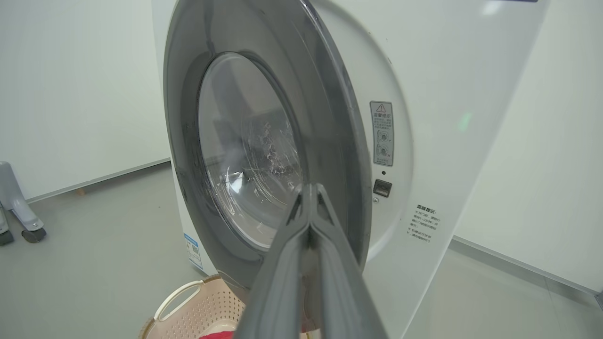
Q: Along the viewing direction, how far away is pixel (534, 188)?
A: 58.5 cm, roughly.
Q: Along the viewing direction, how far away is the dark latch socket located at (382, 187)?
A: 26.0 cm, roughly.
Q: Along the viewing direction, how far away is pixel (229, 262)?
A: 39.4 cm, roughly.
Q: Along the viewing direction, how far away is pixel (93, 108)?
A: 75.7 cm, roughly.
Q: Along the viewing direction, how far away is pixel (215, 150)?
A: 40.6 cm, roughly.
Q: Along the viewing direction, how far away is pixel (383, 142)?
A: 24.5 cm, roughly.
